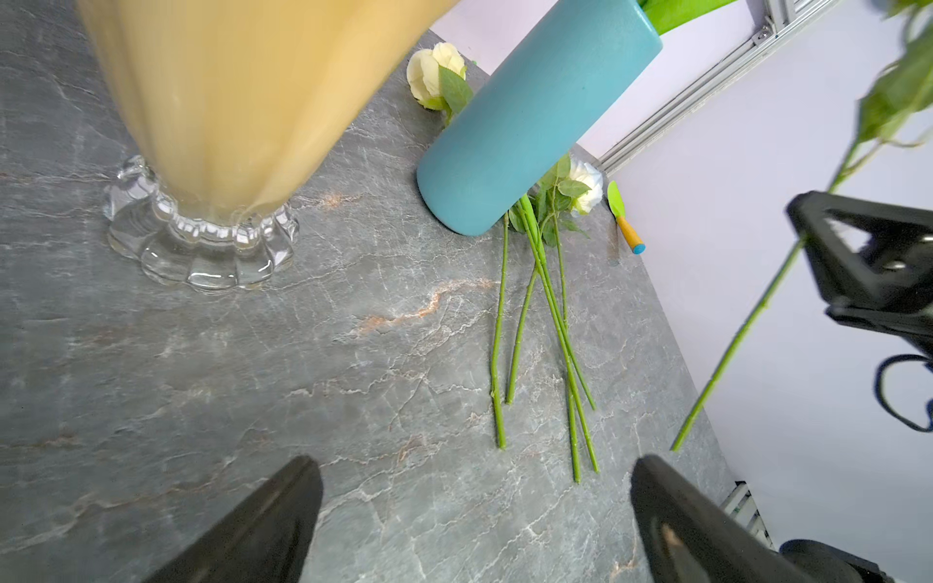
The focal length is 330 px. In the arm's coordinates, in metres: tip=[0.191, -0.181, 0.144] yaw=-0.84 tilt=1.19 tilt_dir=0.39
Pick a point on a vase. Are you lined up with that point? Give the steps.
Vase: pixel (591, 45)
Spot straight below the gripper: (313, 496)
Error right in the image ≈ 0.054 m
Error up in the image ≈ 0.235 m
Image right, in the arm's axes = (cos(yaw), sin(yaw)) = (cos(-0.84), sin(-0.84)) = (0.667, -0.745)
Image up, in the arm's axes = (-sin(yaw), cos(yaw)) = (0.745, 0.667)
Move = error right × image right + error up × image up = 0.054 × (0.667, -0.745) + 0.235 × (0.745, 0.667) = (0.211, 0.117) m
Goal = tip + move = (0.191, -0.181) + (0.211, 0.117) = (0.402, -0.064) m
Length of the move = √(0.211² + 0.117²) = 0.241 m
Lined up (within 0.02 m)? 0.241 ≥ 0.02, so no
